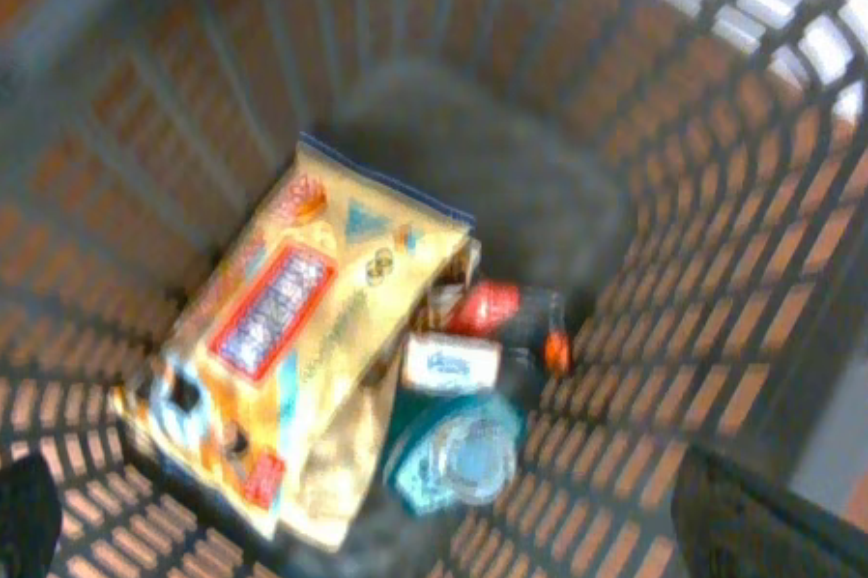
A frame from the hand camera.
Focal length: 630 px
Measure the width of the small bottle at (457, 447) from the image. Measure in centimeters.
8.7cm
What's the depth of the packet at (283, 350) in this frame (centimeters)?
36.5cm
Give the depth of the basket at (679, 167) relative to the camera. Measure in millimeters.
399mm
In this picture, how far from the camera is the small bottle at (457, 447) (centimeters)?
37.7cm
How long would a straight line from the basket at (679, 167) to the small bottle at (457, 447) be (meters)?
0.226m
